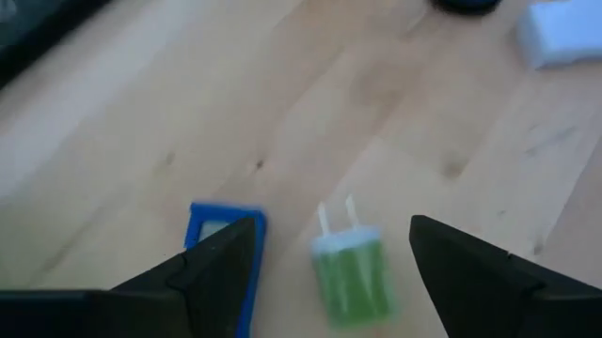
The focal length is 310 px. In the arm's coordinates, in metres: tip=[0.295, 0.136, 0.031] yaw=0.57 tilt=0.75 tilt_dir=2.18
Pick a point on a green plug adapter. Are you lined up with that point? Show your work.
Green plug adapter: pixel (351, 272)
Where the gripper would land if lowered vertically: (329, 235)
Error right in the image: about 0.007 m
Error up in the image: about -0.015 m
Image right, in the arm's axes = (cos(yaw), sin(yaw)) = (cos(0.57), sin(0.57)) = (0.842, 0.540)
Image up, in the arm's axes = (-sin(yaw), cos(yaw)) = (-0.540, 0.842)
Move = error right * image right + error up * image up = 0.007 * (0.842, 0.540) + (-0.015) * (-0.540, 0.842) = (0.014, -0.009) m
Target = tip + move = (0.295, 0.136) + (0.014, -0.009) = (0.309, 0.127) m
Length of the move = sqrt(0.014^2 + (-0.009)^2) = 0.017 m
Lined up (within 0.02 m)? 0.017 < 0.02, so yes
